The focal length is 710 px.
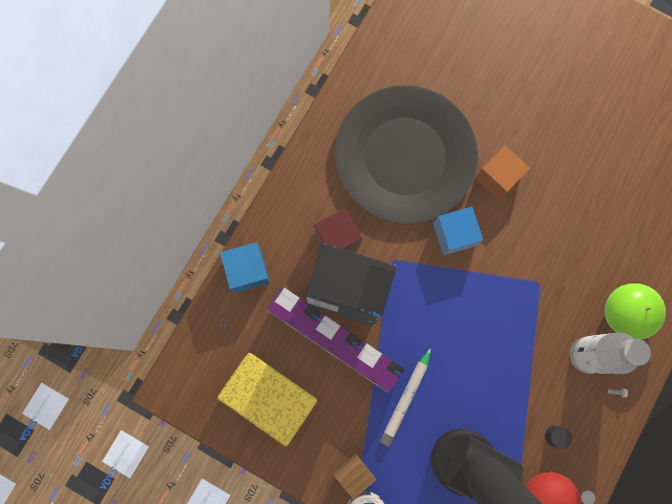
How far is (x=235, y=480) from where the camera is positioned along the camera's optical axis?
1.512m

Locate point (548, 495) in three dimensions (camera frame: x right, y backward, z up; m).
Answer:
(0.257, -0.856, -0.294)

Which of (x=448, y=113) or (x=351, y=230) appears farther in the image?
(x=448, y=113)

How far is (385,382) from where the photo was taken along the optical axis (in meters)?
0.884

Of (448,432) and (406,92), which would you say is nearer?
(448,432)

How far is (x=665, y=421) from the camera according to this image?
4.595ft

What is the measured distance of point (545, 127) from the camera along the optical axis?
39.25 inches

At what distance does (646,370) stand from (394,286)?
1.159ft

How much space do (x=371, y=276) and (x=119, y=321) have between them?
0.720 metres

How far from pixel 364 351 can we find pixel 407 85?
374 mm

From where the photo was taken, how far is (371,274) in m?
0.797

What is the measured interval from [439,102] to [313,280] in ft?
1.148

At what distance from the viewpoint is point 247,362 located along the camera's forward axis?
2.950ft

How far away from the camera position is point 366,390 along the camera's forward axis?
0.932m

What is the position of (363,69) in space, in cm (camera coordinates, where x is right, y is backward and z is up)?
(4.0, -100.6, 25.9)

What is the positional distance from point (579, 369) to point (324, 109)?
0.492 m

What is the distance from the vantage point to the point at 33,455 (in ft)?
4.961

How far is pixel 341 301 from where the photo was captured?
791 mm

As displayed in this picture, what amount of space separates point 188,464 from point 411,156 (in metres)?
0.897

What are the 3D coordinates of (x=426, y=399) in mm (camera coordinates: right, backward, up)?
(119, -929, -194)

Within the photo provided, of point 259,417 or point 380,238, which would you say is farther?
point 380,238
